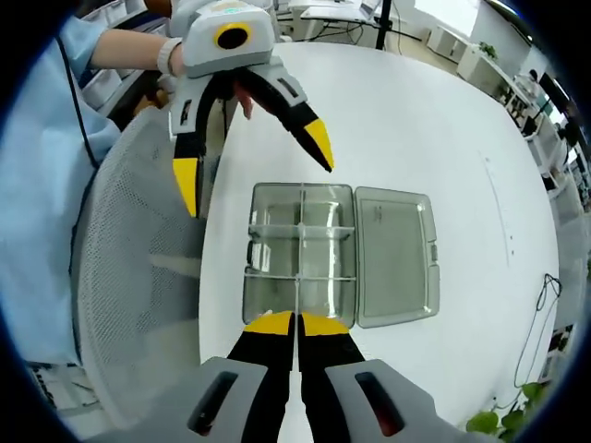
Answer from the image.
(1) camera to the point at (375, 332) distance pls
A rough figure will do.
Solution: approximately 208mm
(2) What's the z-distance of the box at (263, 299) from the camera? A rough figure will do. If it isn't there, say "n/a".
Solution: approximately 227mm
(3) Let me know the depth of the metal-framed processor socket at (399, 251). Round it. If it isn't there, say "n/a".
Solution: n/a
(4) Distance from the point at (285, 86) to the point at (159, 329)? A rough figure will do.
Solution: approximately 352mm
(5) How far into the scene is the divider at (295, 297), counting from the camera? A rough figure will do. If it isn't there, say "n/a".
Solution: approximately 226mm
